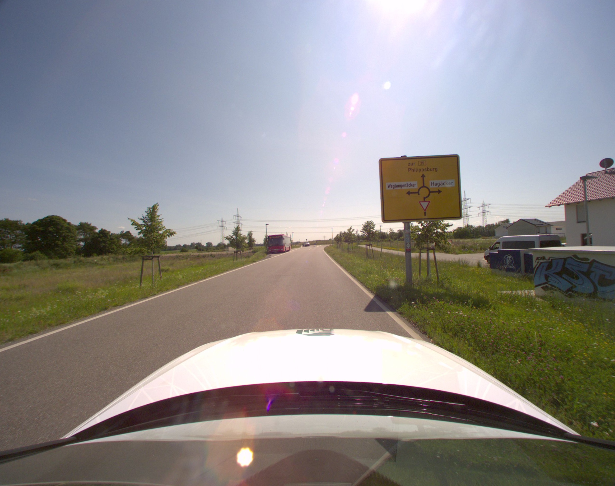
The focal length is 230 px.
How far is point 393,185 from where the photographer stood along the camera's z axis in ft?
28.7

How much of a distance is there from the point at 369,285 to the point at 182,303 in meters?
5.48

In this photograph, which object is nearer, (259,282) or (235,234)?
(259,282)

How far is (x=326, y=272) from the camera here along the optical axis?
11.7m

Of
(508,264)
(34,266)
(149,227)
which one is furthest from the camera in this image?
(34,266)

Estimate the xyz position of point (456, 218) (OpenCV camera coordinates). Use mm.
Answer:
(5588, -880, 8904)

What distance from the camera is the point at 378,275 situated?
918 centimetres

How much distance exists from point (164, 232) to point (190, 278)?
9.46 feet

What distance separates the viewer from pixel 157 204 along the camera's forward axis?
36.6 feet

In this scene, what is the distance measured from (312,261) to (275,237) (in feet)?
66.6

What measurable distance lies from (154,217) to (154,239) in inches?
41.6

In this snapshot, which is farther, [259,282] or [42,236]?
[42,236]

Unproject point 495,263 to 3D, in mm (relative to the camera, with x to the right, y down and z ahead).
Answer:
(11135, 1310, 13986)

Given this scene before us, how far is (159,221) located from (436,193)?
1228 centimetres

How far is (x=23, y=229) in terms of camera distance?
73.2 meters

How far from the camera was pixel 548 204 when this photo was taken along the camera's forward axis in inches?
855

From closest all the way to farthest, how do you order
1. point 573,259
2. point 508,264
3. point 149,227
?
point 573,259, point 149,227, point 508,264

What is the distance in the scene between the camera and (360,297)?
6.36 metres

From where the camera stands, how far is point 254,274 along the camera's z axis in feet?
37.6

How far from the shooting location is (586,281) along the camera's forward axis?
24.2 ft

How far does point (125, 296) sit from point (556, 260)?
1460 centimetres

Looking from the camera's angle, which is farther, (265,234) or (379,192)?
(265,234)

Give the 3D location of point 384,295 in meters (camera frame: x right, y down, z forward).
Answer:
(1.94, 1.42, 6.17)
